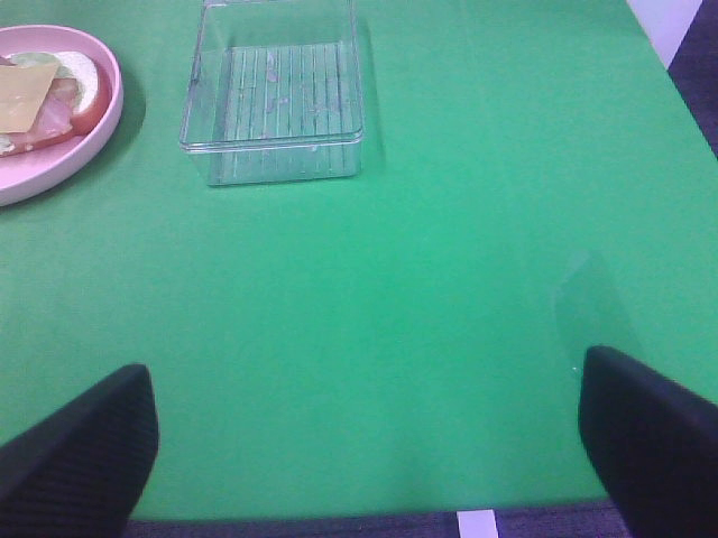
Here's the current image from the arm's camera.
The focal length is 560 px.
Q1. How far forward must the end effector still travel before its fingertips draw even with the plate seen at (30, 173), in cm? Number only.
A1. 33.4

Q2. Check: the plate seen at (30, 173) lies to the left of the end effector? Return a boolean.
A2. true

